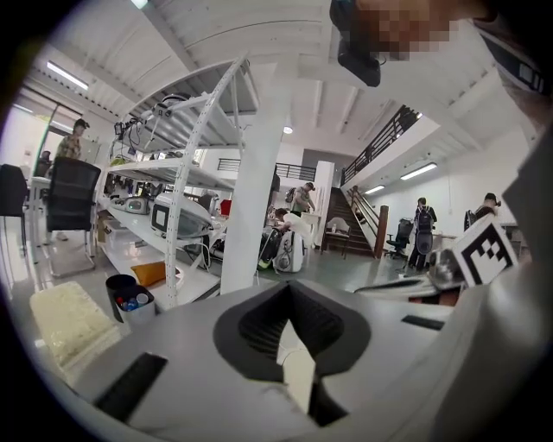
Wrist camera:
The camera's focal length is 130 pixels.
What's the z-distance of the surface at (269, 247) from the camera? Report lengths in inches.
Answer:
44.2
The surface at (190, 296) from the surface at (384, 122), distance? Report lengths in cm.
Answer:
707.6
